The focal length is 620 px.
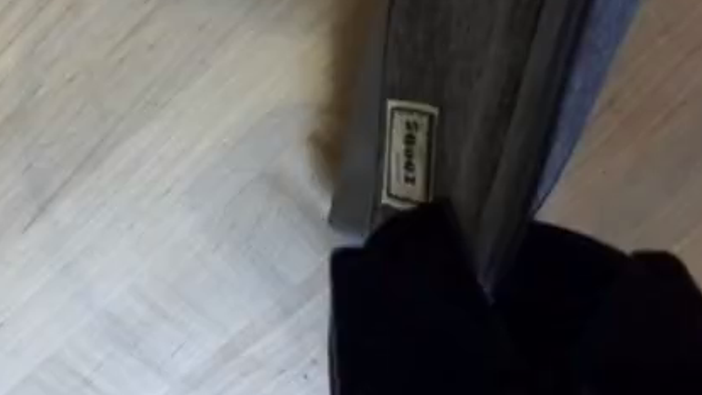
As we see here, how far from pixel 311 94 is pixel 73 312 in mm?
137

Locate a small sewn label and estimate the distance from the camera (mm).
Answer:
(409, 151), 225 mm

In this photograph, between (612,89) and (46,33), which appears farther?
(612,89)

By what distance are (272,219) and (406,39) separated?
0.09m

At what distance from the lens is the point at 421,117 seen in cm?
22.2

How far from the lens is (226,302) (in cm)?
26.2

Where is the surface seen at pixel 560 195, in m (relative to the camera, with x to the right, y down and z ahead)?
(0.088, -0.001, 0.265)

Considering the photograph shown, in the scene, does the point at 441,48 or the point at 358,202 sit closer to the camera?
the point at 441,48

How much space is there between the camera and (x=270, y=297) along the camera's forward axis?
0.26 m

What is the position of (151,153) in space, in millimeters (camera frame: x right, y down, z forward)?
(-80, -18, 244)

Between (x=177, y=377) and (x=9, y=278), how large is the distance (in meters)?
0.08

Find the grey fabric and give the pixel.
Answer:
(490, 34)

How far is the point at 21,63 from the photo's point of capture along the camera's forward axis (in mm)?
232

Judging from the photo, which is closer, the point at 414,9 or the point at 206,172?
the point at 414,9

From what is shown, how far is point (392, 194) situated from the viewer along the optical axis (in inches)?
9.09

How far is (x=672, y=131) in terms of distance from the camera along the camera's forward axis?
0.26 metres

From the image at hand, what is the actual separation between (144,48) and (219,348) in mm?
129

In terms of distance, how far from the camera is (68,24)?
23.0cm

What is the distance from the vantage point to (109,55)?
0.23 metres
